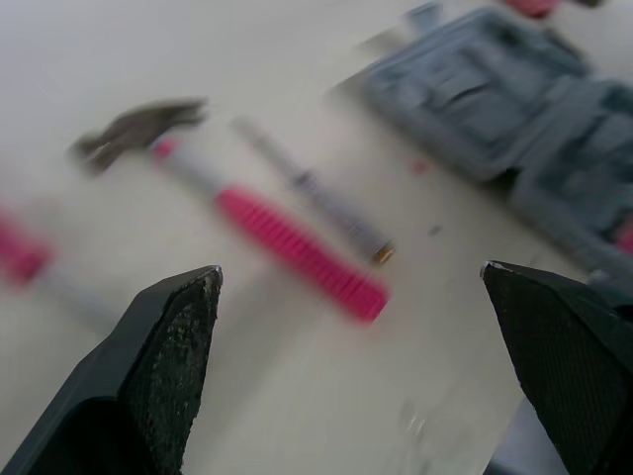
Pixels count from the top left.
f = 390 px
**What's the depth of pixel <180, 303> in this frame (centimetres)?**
Approximately 7.6 centimetres

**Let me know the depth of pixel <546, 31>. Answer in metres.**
Approximately 0.394 metres

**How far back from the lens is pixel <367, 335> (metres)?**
Approximately 0.179 metres

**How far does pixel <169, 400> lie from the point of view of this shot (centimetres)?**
Approximately 6.9 centimetres

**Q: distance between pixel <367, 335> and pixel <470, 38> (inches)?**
Approximately 11.4 inches

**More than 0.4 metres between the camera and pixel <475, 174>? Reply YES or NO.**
NO

